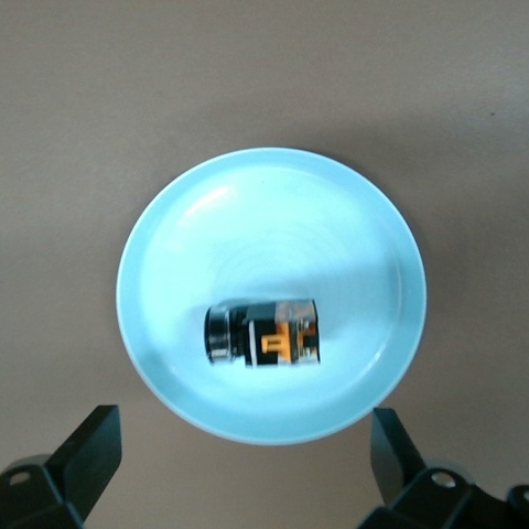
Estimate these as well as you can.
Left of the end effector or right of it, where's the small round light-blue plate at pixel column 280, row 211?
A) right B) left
A

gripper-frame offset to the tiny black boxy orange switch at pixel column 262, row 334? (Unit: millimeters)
right by 5 mm, up by 19 mm, forward by 78 mm

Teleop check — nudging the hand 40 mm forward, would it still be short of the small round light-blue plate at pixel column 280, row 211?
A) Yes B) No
A

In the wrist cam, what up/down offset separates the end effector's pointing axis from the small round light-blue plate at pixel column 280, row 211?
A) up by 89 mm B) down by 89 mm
A

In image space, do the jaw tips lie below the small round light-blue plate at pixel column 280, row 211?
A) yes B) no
A

